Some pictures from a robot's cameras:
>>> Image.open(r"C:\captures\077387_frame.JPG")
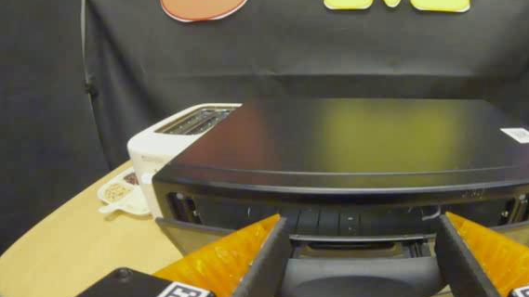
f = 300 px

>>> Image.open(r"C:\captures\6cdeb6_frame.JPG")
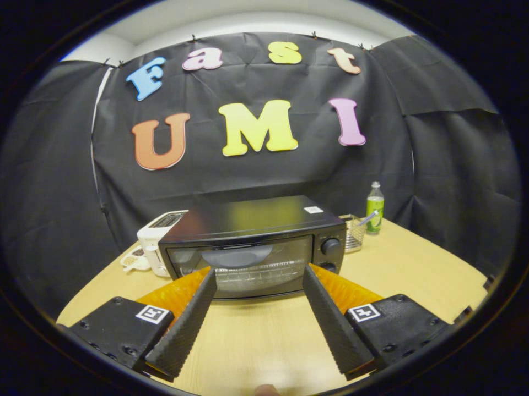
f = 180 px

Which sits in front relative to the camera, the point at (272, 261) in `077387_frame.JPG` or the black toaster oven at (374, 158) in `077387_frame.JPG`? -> point at (272, 261) in `077387_frame.JPG`
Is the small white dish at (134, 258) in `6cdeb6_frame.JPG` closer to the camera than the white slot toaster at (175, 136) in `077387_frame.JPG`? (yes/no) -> No
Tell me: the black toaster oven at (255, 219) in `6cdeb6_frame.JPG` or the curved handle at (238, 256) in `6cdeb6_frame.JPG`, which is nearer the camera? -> curved handle
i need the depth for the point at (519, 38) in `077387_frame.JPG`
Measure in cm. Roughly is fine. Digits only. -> 43
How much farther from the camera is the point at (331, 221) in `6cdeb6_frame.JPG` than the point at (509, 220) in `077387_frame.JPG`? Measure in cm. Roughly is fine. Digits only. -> 13
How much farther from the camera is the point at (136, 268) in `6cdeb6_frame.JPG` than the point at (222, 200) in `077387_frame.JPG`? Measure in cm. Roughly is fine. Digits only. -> 19
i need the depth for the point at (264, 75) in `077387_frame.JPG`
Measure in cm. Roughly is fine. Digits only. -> 66
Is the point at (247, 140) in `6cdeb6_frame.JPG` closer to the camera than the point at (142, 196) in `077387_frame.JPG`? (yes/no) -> No
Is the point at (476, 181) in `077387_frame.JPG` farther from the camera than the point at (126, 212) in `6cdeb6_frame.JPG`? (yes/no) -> No
